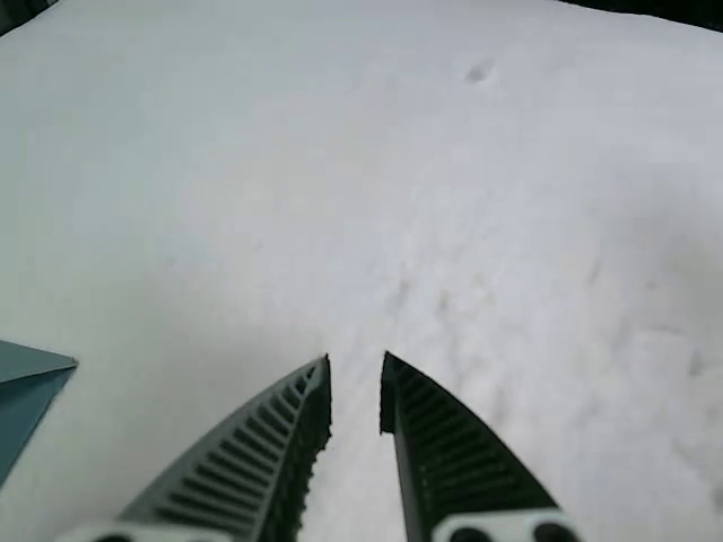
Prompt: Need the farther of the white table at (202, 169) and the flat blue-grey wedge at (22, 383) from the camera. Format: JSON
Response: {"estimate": "white table"}

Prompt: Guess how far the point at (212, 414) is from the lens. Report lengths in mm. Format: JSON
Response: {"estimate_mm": 217}

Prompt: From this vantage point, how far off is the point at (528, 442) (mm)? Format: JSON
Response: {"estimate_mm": 204}

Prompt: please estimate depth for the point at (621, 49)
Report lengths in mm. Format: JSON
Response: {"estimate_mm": 356}

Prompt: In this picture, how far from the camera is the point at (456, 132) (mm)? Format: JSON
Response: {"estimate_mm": 313}

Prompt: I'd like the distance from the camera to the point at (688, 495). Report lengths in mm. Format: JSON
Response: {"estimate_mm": 190}

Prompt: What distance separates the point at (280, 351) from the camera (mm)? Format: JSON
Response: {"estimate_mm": 232}

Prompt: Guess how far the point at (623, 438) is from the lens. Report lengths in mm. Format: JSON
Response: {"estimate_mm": 203}

